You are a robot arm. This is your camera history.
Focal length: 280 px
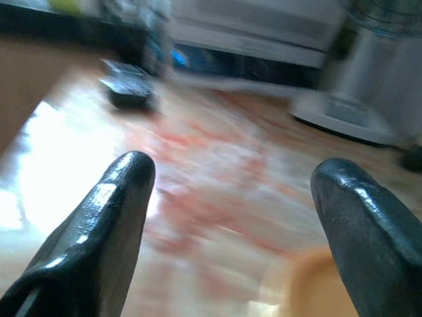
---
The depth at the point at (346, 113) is 637 millimeters.
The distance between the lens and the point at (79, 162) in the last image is 311 millimeters.
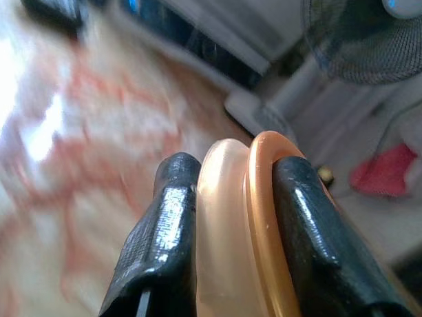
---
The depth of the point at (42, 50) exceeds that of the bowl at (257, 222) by 268 millimeters.
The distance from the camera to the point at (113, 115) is 332 millimeters.
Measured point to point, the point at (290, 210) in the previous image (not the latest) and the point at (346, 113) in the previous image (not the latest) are 411 millimeters apart.
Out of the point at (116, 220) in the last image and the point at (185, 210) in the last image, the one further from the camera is the point at (116, 220) in the last image.
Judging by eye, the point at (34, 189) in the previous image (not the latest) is 255 millimeters from the camera.
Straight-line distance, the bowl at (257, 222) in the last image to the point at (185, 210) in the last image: 19 millimeters.
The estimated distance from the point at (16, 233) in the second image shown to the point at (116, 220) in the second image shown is 69 millimeters.
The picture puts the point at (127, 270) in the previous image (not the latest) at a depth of 78 millimeters.
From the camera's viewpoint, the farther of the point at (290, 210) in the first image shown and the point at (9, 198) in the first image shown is the point at (290, 210) in the first image shown.
